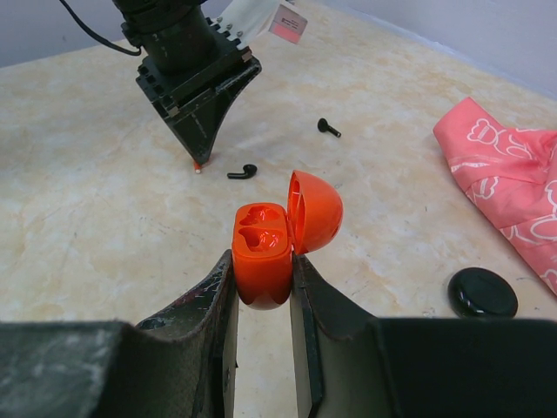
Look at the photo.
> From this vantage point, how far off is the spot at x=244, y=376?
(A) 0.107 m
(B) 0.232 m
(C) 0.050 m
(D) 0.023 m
B
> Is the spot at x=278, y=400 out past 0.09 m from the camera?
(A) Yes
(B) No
A
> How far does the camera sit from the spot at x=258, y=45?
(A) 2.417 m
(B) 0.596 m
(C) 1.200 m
B
